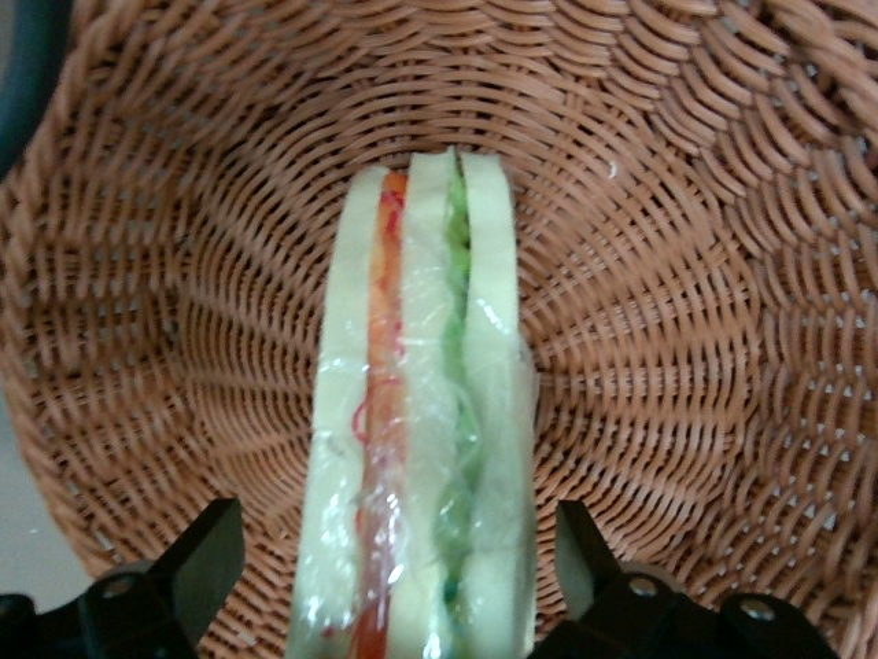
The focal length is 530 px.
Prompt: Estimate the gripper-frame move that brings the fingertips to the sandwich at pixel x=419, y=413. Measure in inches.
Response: Move 0.3 inches to the right, 1.7 inches up and 1.5 inches back.

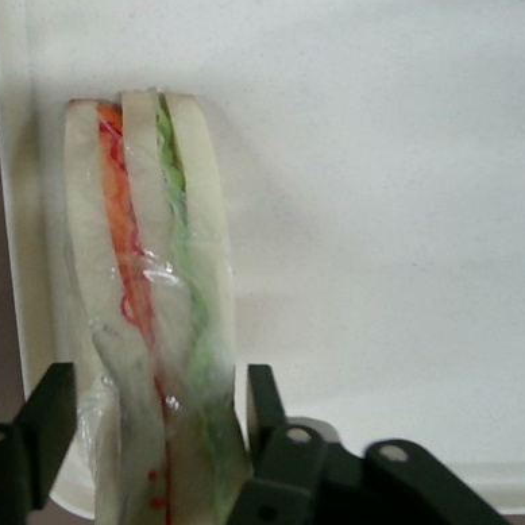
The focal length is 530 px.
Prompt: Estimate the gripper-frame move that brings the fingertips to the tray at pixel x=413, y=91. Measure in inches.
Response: Move 3.6 inches to the right, 3.7 inches up and 2.0 inches forward.

